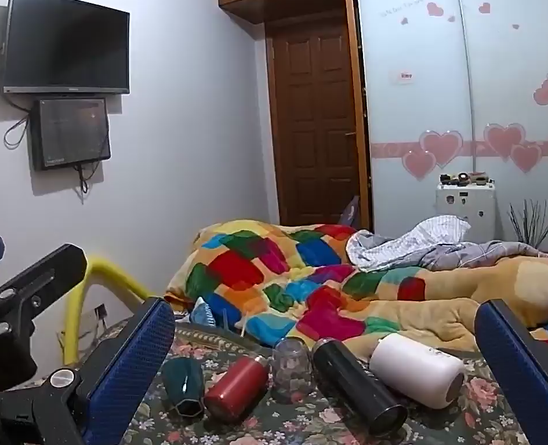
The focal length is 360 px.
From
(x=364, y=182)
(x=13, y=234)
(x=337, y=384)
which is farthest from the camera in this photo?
(x=364, y=182)

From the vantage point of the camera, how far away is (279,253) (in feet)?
4.17

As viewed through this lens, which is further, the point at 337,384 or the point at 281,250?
the point at 281,250

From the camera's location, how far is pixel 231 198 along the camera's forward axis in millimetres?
2786

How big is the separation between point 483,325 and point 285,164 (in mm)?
3194

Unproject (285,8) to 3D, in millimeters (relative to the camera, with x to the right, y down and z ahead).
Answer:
(51, -1787, 2638)

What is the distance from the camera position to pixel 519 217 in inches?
76.54

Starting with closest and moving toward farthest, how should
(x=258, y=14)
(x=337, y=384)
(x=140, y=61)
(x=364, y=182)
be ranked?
(x=337, y=384) → (x=140, y=61) → (x=364, y=182) → (x=258, y=14)

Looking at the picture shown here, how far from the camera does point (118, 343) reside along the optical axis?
9.6 cm

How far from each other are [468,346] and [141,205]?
171.1cm

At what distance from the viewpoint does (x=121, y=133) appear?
1.72 metres

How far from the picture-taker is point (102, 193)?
1620mm

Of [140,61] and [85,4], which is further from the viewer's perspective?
[140,61]

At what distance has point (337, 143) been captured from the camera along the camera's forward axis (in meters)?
2.99

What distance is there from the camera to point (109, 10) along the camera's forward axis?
1.43m

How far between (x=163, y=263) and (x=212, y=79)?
4.524 ft

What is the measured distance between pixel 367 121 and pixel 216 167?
113.0 cm

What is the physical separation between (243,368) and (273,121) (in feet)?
9.44

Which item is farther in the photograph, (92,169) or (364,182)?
(364,182)

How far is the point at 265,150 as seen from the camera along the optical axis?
10.778 ft

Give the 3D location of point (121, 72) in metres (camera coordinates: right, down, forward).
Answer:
(-0.787, -0.729, 1.576)

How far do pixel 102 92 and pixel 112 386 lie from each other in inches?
68.21

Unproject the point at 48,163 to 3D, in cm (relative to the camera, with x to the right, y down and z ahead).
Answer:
(-93.3, -22.1, 124.6)
